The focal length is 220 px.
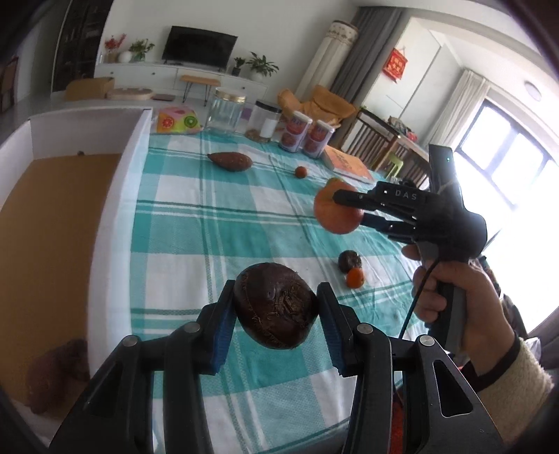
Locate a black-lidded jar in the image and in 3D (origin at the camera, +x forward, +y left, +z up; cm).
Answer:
(266, 121), at (55.2, 2.9, 31.1)

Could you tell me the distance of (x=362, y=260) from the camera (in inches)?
15.92

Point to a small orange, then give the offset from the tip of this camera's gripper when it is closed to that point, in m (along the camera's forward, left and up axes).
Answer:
[355, 278], offset (0.197, -0.127, -0.041)

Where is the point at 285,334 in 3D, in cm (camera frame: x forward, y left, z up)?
(9.6, -0.4, -4.9)

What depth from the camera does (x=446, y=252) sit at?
0.156 metres

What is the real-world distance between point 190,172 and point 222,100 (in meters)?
0.239

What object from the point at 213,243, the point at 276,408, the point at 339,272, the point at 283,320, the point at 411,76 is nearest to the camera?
the point at 283,320

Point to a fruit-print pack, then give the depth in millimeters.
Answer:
[178,121], 445 millimeters

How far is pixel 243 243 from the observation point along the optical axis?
316mm

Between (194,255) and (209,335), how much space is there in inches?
8.25

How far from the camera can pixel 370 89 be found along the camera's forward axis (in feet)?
6.575

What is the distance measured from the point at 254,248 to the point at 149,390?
267 millimetres

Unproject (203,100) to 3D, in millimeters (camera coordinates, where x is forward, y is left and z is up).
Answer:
(2188, 893, 1599)

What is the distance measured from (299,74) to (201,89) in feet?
4.412

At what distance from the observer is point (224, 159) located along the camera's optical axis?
41.4cm

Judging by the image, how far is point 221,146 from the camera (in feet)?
1.617

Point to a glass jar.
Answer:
(225, 112)

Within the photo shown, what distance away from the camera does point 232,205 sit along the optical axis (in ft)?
1.194

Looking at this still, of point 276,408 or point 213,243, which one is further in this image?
point 213,243

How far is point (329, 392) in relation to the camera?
7.99 inches

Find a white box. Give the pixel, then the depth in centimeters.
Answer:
(119, 196), 15.7 centimeters

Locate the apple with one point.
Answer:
(332, 213)

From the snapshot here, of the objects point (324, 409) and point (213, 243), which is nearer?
point (324, 409)
